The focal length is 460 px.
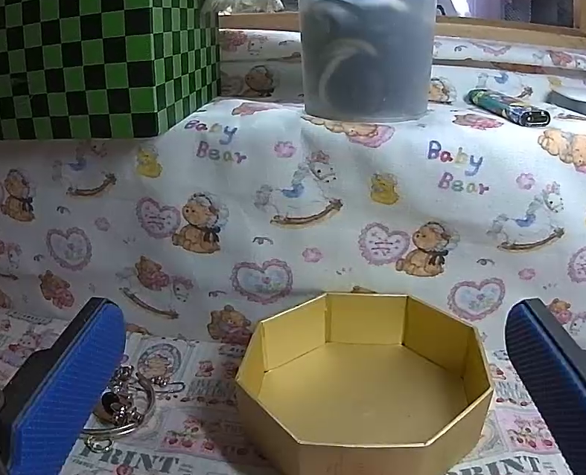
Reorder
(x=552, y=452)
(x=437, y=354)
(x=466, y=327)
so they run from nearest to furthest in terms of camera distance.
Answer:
(x=552, y=452), (x=466, y=327), (x=437, y=354)

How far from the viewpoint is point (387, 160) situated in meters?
0.233

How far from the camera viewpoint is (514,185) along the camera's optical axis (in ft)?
0.744

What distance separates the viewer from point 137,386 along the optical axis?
0.255m

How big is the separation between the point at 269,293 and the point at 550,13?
0.385m

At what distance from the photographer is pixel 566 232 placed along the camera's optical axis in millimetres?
235

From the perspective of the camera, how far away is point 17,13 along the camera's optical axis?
0.642 feet

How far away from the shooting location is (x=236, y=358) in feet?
0.916

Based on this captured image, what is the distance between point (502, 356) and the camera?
0.889 feet

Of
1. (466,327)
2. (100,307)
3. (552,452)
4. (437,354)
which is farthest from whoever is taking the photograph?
(437,354)

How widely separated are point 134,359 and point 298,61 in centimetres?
24.2

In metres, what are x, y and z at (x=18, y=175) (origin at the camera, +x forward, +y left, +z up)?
(0.263, 0.183, 0.034)

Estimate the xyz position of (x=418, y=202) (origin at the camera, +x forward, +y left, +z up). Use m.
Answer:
(0.241, -0.068, 0.018)

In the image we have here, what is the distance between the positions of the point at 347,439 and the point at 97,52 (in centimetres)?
23.2

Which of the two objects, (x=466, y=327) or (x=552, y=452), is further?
(x=466, y=327)

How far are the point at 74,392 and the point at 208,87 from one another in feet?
0.852

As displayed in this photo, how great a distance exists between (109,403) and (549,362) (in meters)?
0.232

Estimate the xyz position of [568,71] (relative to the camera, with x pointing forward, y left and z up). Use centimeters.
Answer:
(30.4, -22.4, 12.8)

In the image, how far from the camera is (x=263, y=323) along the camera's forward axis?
0.252 meters

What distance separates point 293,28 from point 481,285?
0.238 meters

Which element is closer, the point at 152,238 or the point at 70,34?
the point at 70,34

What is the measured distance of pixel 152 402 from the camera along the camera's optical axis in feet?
0.791
